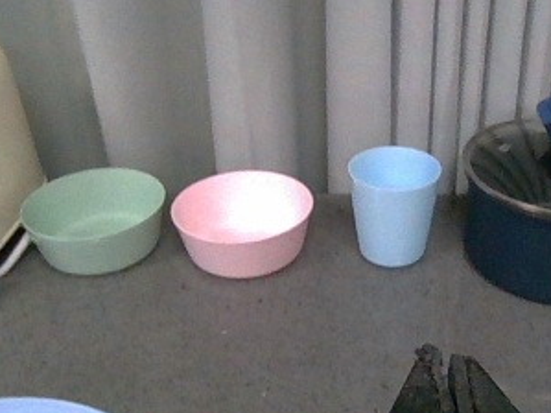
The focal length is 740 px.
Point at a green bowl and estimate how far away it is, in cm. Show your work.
Location: (74, 214)
Edges: (23, 221), (161, 221)
Apparent span = 161 - 23 = 138 px
Physical span: about 11.4 cm
Distance from the camera = focal length * physical span / apparent span = 740 * 11.4 / 138 = 61.1 cm
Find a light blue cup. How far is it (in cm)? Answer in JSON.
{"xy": [393, 194], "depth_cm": 56.4}
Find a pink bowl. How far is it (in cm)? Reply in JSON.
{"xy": [242, 222], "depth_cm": 65.1}
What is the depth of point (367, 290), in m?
0.585
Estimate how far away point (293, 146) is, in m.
0.713
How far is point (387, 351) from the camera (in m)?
0.523
